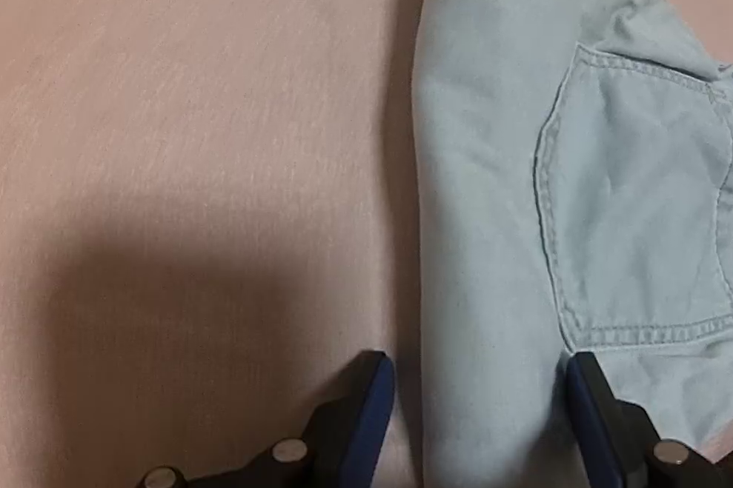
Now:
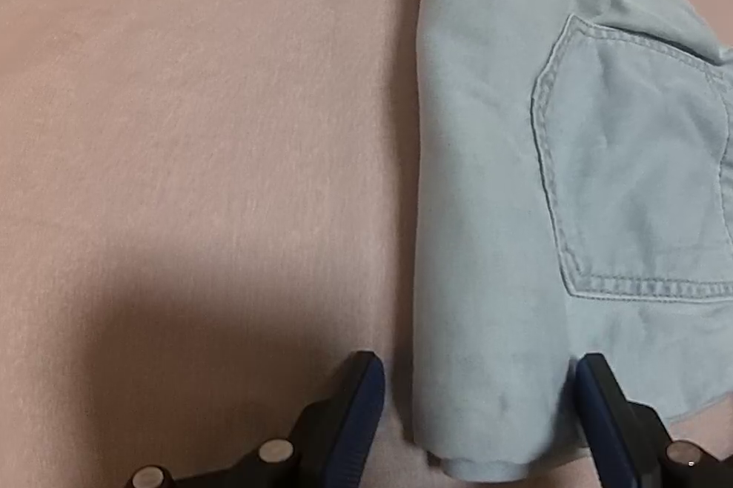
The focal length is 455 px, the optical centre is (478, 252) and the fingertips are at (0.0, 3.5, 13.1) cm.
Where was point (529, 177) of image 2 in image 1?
[529, 243]
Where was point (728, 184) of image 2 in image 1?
[725, 208]
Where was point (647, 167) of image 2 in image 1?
[651, 207]
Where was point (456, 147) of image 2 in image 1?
[457, 219]
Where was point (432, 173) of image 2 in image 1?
[433, 249]
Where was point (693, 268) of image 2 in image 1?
[687, 309]
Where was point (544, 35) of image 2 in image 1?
[551, 80]
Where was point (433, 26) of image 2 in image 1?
[433, 74]
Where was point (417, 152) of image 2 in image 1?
[416, 220]
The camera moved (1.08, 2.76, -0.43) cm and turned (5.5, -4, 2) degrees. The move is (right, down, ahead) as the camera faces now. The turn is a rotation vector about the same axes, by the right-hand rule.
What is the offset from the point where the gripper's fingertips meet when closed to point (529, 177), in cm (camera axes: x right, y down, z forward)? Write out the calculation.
In image 1: (529, 243)
Lens distortion: small
Corrected for the turn = (529, 243) rotated by (-5.5, 4, -2) degrees = (562, 285)
Shift in y = 285 - 177 = 108 px
Pixels from centre = 285 - 252 = 33 px
Depth = (focal length * move down - pixels from centre * move ahead) / shift = (455 * 2.76 - 33 * (-0.43)) / 108 = (1255.8 - (-14.19)) / 108 = 1269.99 / 108 = 11.8 cm
Right of the camera = (x - centre x) * depth / focal length = (529 - 478) * 11.8 / 455 = 1.3 cm
Down from the camera = (y - centre y) * depth / focal length = (177 - 252) * 11.8 / 455 = -1.9 cm
Offset = (right, down, depth) - fingertips = (1.3, -1.9, 11.8) - (0.0, 3.5, 13.1) = (1.3, -5.4, -1.3) cm
Would closing now pinch that exact spot? no
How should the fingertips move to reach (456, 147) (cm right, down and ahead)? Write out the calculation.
In image 1: (457, 219)
Lens distortion: small
Corrected for the turn = (457, 219) rotated by (-5.5, 4, -2) degrees = (488, 263)
Shift in y = 263 - 147 = 116 px
Pixels from centre = 263 - 252 = 11 px
Depth = (focal length * move down - pixels from centre * move ahead) / shift = (455 * 2.76 - 11 * (-0.43)) / 116 = (1255.8 - (-4.73)) / 116 = 1260.53 / 116 = 10.9 cm
Right of the camera = (x - centre x) * depth / focal length = (456 - 478) * 10.9 / 455 = -0.5 cm
Down from the camera = (y - centre y) * depth / focal length = (147 - 252) * 10.9 / 455 = -2.5 cm
Offset = (right, down, depth) - fingertips = (-0.5, -2.5, 10.9) - (0.0, 3.5, 13.1) = (-0.5, -6.0, -2.2) cm
Would closing now pinch that exact spot? no
